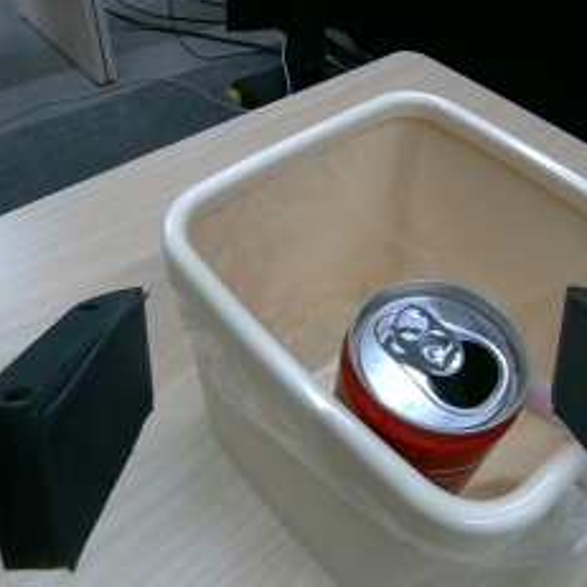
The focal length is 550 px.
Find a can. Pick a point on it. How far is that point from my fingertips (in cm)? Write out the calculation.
Where the fingertips would meet: at (359, 319), depth ≈ 11.4 cm
Can: at (433, 357), depth ≈ 16.4 cm
Forward = object depth - fingertip depth = 16.4 - 11.4 = 5.0 cm
Right of the fingertips ≈ 2.6 cm
Down from the fingertips ≈ 1.5 cm
Total distance = sqrt(forward^2 + right^2 + down^2) = sqrt(5.0^2 + 2.6^2 + 1.5^2) = 5.8 cm
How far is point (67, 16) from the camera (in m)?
1.552
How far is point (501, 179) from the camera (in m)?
0.253
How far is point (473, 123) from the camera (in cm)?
25.0
